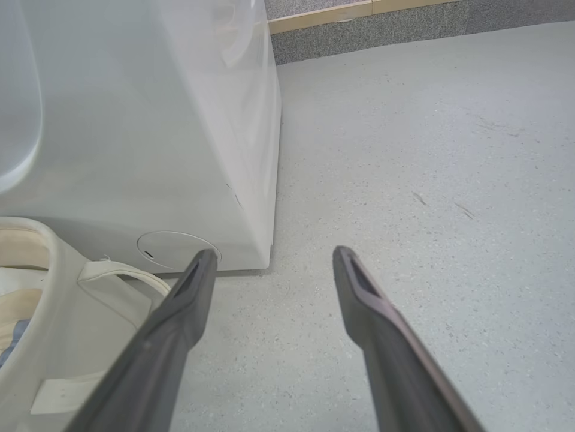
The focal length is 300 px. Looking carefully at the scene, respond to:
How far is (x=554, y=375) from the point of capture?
1.048 feet

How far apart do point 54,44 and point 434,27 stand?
857mm

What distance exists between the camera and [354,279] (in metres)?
0.089

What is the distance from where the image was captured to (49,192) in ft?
0.924

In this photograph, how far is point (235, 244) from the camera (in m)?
0.357

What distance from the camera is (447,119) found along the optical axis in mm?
595

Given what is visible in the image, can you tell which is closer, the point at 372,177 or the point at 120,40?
the point at 120,40

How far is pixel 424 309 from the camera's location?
0.385 metres

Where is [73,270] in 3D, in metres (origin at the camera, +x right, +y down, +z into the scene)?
(-0.205, 0.053, 0.269)

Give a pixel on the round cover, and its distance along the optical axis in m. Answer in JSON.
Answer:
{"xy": [164, 246], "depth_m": 0.363}

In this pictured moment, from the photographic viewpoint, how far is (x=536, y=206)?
0.450 meters

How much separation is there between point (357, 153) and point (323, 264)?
24.7 cm

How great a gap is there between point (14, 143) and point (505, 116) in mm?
757

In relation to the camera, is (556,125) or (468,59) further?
(468,59)

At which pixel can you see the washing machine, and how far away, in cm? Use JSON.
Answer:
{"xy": [132, 119], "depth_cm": 21.2}

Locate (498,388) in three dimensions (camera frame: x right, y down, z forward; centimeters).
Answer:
(22.9, 18.8, 32.1)

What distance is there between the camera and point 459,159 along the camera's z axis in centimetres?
53.0

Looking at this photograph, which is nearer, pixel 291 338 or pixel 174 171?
pixel 174 171

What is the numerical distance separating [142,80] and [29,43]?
0.069m
